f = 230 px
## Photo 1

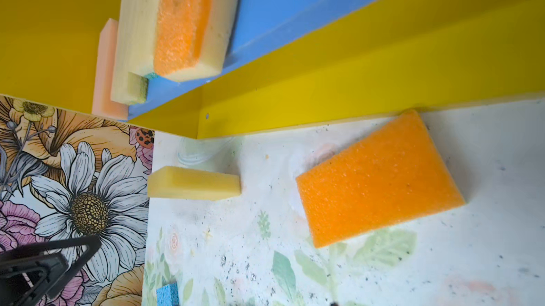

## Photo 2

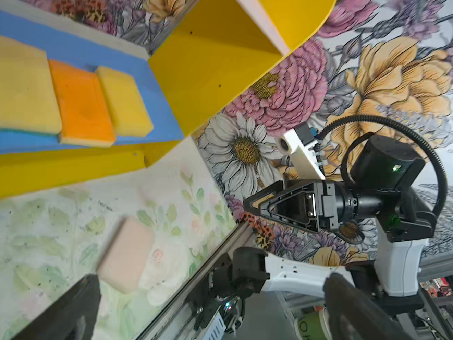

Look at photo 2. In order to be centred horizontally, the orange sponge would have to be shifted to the right.
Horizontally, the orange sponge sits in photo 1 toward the right.
